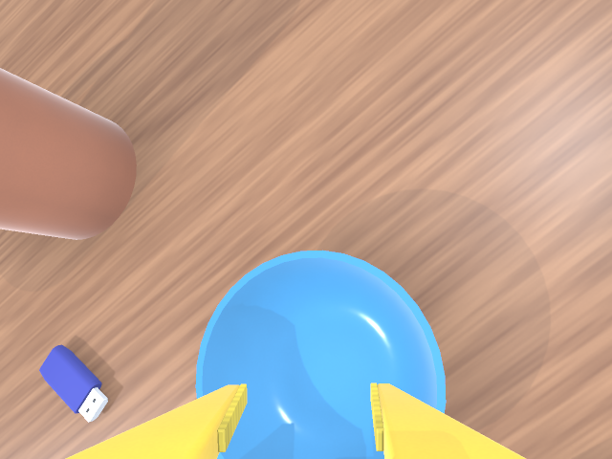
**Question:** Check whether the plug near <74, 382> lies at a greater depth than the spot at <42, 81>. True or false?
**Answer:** False.

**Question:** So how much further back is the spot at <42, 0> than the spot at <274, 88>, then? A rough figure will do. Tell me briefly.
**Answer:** I'd say 7 centimetres.

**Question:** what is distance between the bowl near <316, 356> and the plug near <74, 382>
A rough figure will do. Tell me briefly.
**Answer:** About 13 centimetres apart.

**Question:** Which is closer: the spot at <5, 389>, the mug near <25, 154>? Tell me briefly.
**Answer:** The mug near <25, 154> sits closer.

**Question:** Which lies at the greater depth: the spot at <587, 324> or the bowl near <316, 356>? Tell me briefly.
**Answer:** I'd go with the bowl near <316, 356>.

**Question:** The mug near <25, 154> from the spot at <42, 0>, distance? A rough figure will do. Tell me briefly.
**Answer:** It comes to 16 centimetres.

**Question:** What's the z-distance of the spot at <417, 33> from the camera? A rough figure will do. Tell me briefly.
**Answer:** About 21 centimetres.

